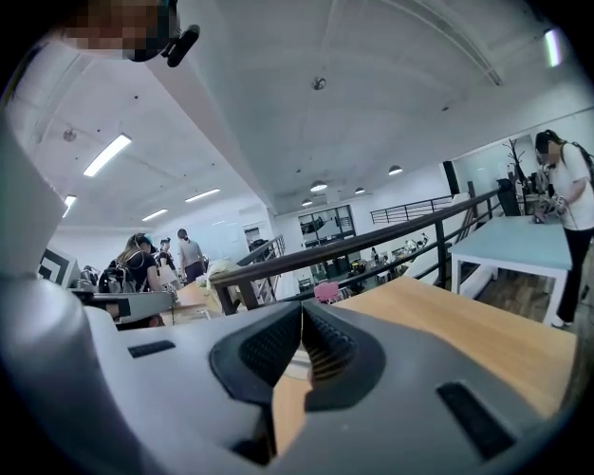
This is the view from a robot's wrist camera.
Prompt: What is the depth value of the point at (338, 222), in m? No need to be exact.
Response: 7.46 m

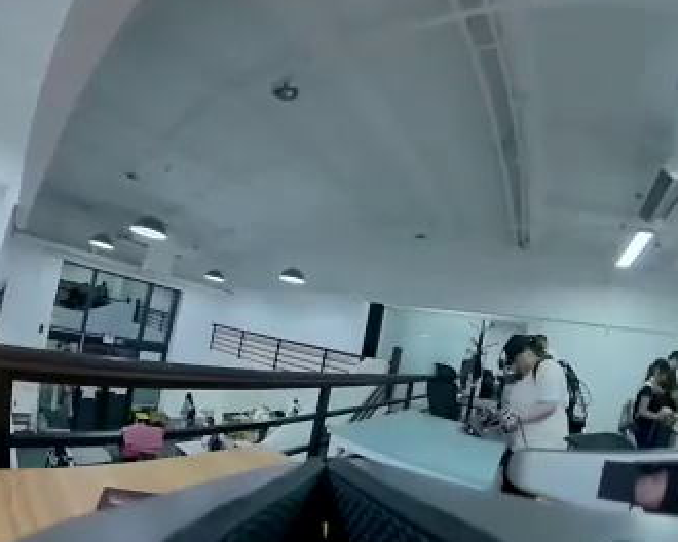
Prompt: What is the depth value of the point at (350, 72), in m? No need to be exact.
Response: 2.75 m

